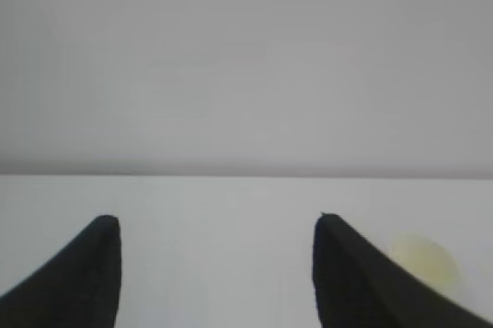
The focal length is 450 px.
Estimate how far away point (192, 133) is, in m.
0.69
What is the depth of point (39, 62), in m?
0.62
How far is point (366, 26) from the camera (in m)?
0.57
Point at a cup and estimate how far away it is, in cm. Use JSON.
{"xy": [423, 258], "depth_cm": 48.9}
